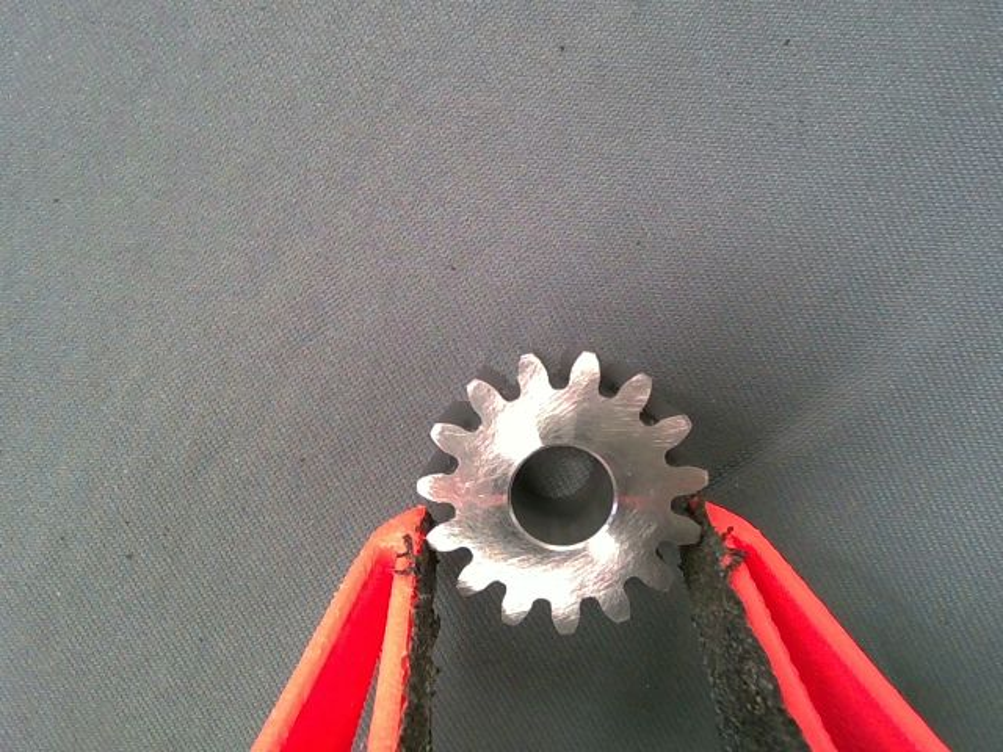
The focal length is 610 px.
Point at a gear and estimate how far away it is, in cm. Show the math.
Location: (572, 415)
Opposite edges: (532, 356), (588, 598)
Size in pixels = √((588 - 532)² + (598 - 356)²) = 248 px
Physical size ≈ 3.5 cm
Depth = focal length × physical size / size in pixels = 610 × 3.5 / 248 = 8.6 cm
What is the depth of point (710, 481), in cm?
11.1
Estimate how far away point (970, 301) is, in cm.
10.7
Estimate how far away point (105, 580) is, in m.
0.114
